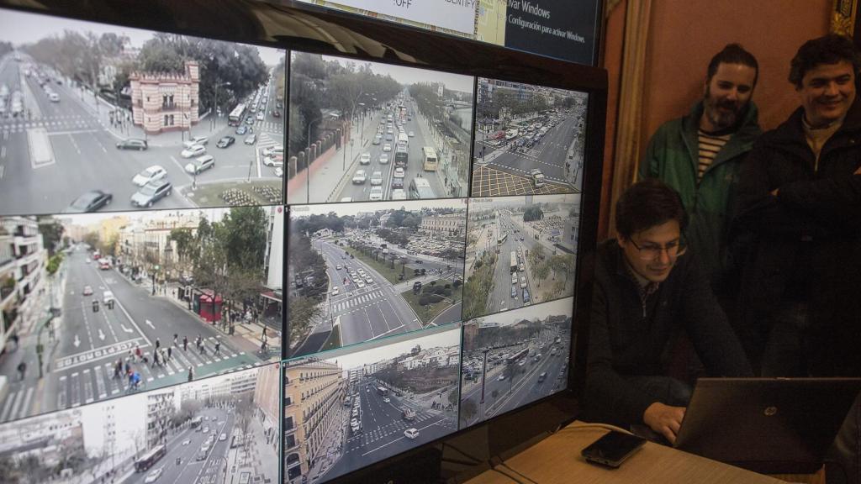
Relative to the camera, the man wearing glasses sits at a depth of 7 ft.
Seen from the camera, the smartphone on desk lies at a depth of 5 ft.
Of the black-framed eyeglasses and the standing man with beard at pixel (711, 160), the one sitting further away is the standing man with beard.
